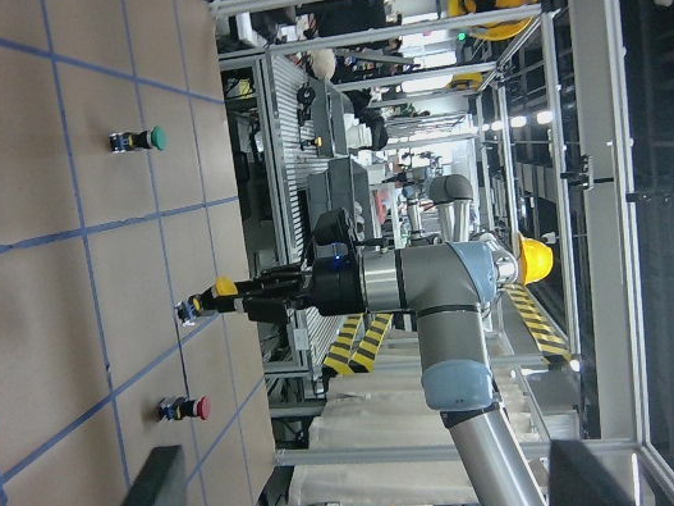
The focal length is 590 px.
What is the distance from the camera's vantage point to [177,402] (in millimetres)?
1000

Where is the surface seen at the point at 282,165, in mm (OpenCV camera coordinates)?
(-192, -303, 2053)

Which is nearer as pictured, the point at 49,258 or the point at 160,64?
the point at 49,258

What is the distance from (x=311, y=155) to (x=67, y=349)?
70.20 inches

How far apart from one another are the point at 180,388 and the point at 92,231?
37.0 centimetres

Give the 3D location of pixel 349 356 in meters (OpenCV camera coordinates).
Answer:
(0.048, 0.393, 2.263)

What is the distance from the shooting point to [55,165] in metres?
0.758

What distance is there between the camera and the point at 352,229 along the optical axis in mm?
756

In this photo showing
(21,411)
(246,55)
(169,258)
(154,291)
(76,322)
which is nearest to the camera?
(21,411)

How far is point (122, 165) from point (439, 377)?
593mm

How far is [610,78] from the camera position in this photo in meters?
1.306

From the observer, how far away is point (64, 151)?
0.780 m

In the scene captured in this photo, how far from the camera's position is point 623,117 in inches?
51.64

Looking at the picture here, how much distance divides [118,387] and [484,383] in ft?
1.720

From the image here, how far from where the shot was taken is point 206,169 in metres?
1.297

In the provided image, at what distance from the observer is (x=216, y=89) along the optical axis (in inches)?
55.62

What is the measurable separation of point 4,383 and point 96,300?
204 mm

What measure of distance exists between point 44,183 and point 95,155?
133 mm

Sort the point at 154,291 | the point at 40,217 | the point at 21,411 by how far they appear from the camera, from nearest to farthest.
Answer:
the point at 21,411 → the point at 40,217 → the point at 154,291

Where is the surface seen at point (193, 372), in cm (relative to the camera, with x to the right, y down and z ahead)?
(-27.5, 22.8, 113.6)

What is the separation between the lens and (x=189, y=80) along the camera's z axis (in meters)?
1.247

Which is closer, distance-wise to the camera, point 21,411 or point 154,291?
point 21,411

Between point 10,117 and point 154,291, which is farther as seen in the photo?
point 154,291
